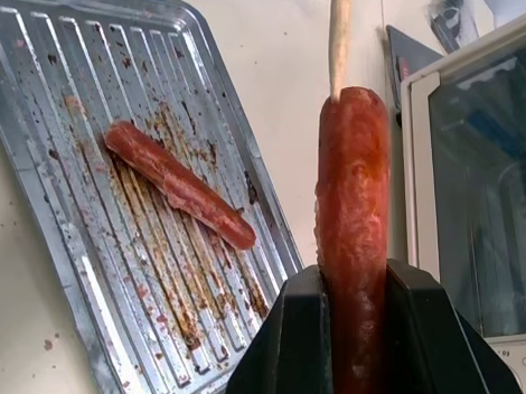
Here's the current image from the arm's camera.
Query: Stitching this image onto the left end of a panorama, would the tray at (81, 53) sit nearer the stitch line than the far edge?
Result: No.
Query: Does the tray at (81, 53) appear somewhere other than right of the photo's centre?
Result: Yes.
